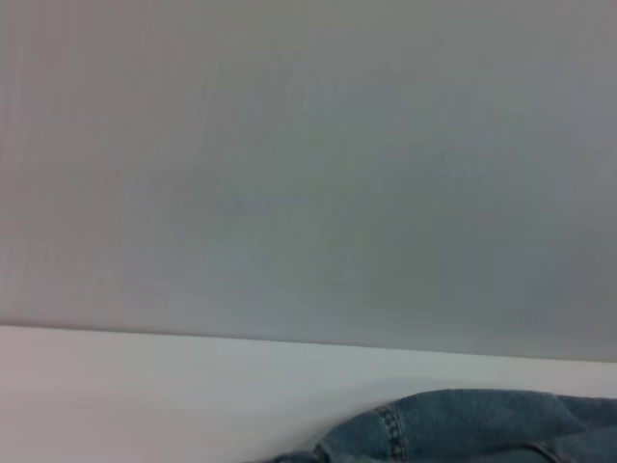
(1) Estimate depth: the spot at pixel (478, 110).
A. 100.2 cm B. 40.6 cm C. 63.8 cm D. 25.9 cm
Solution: D. 25.9 cm
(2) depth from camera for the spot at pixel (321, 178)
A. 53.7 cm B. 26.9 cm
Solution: B. 26.9 cm
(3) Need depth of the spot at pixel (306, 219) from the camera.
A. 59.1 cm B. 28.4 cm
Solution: B. 28.4 cm
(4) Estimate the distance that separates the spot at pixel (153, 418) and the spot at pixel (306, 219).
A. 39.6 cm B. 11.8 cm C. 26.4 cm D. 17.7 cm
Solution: B. 11.8 cm
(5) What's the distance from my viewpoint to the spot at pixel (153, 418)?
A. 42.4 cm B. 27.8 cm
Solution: B. 27.8 cm
